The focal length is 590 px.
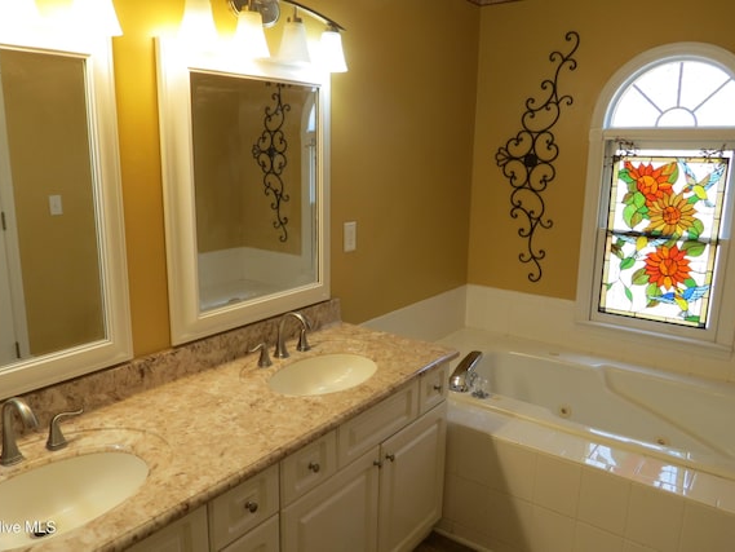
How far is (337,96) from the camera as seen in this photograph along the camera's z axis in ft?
7.66

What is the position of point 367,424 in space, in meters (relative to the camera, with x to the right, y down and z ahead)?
(0.00, 0.45, 1.78)

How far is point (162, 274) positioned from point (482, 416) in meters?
1.39

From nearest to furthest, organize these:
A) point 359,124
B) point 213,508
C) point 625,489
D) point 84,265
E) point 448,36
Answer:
point 213,508 → point 84,265 → point 625,489 → point 359,124 → point 448,36

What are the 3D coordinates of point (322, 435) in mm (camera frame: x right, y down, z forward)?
(-119, 418, 1538)

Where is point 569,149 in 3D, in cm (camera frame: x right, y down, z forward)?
(105, -66, 309)

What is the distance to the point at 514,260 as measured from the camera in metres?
3.38

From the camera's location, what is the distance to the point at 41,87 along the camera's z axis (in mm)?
1394

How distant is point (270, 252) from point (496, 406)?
114 centimetres

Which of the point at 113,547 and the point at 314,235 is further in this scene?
the point at 314,235

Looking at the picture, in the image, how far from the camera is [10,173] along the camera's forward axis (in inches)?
54.2

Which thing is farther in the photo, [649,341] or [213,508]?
[649,341]

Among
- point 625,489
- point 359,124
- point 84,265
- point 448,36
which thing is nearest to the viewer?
point 84,265

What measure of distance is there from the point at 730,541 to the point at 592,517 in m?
0.41

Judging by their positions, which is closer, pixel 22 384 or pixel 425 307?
pixel 22 384

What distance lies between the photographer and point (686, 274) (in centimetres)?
293

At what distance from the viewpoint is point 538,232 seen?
10.7 ft

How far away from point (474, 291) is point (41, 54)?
267cm

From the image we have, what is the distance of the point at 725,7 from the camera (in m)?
2.61

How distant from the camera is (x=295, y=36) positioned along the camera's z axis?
6.43ft

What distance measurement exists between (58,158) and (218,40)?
2.05 feet

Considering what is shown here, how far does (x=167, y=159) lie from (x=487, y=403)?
1.61 meters

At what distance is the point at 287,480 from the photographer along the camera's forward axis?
1487mm
